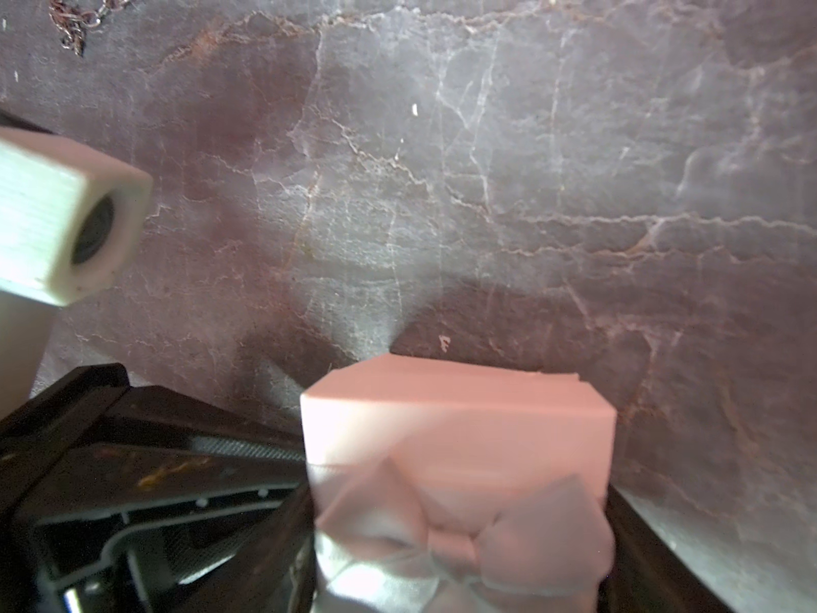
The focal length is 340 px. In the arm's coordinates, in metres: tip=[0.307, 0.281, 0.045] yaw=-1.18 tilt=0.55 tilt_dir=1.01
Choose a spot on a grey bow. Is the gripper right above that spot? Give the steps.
Grey bow: pixel (455, 531)
Going straight down, the gripper lands at: (448, 496)
Error right in the image ≈ 0.007 m
Error up in the image ≈ 0.004 m
Image right, in the arm's axes = (cos(yaw), sin(yaw)) = (cos(-1.18), sin(-1.18)) = (0.381, -0.925)
Image up, in the arm's axes = (-sin(yaw), cos(yaw)) = (0.925, 0.381)
Move = error right * image right + error up * image up = 0.007 * (0.381, -0.925) + 0.004 * (0.925, 0.381) = (0.006, -0.005) m
Target = tip + move = (0.307, 0.281) + (0.006, -0.005) = (0.313, 0.276) m
Length of the move = sqrt(0.006^2 + (-0.005)^2) = 0.008 m
Lined up (within 0.02 m)? 0.008 < 0.02, so yes
